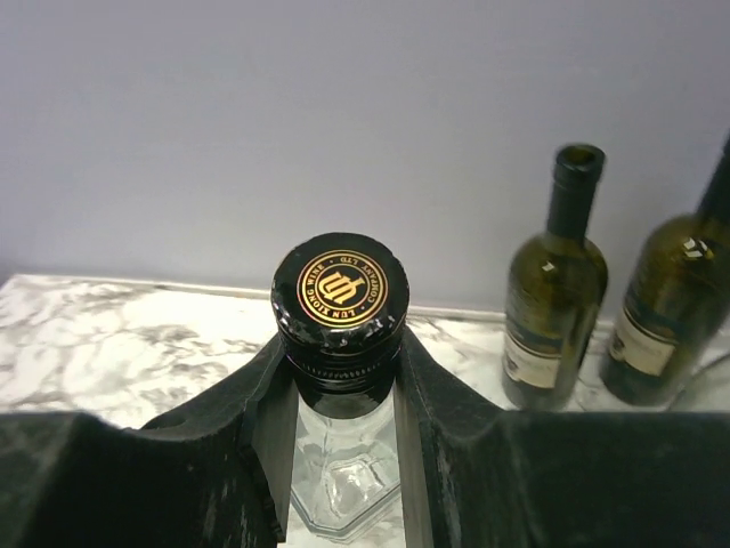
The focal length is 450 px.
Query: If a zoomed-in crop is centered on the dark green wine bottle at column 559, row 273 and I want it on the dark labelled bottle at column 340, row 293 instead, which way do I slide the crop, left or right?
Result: left
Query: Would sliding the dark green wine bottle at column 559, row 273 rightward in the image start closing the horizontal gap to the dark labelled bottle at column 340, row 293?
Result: no
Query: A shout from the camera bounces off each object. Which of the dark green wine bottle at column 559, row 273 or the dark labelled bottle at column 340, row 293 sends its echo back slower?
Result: the dark green wine bottle
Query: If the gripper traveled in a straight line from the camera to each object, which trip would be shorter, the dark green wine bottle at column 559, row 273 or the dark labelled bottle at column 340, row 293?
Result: the dark labelled bottle
